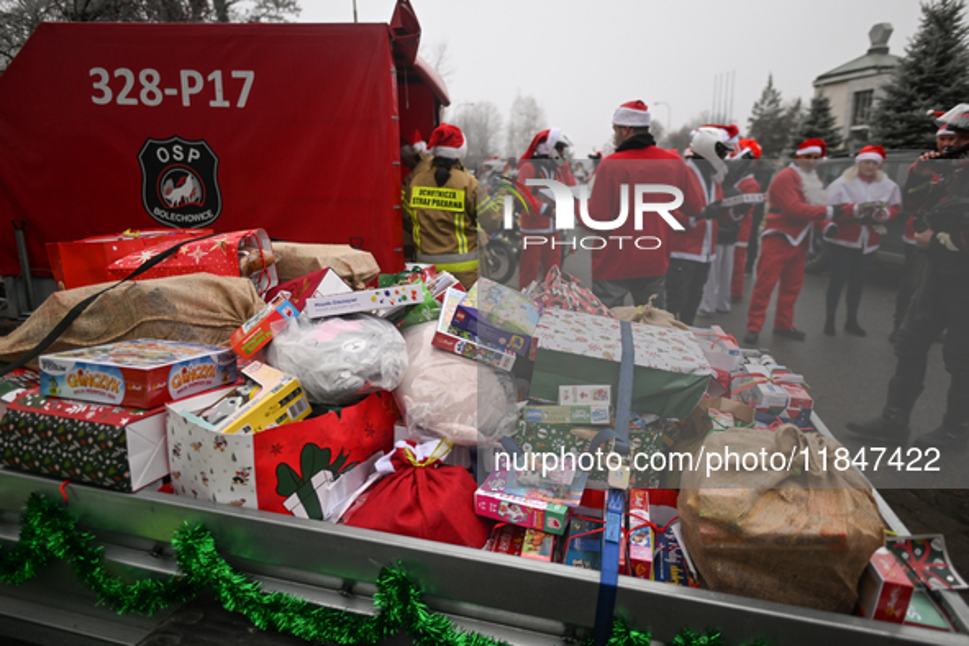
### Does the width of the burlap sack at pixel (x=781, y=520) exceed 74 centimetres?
No

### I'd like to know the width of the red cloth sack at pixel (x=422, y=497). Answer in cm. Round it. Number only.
24

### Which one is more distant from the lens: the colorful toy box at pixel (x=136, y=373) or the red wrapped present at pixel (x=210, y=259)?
red wrapped present

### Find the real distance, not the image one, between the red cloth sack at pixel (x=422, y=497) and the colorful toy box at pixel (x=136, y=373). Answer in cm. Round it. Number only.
60

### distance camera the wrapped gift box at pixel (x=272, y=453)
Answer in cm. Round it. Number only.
116

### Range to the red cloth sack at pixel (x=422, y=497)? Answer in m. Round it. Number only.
1.21

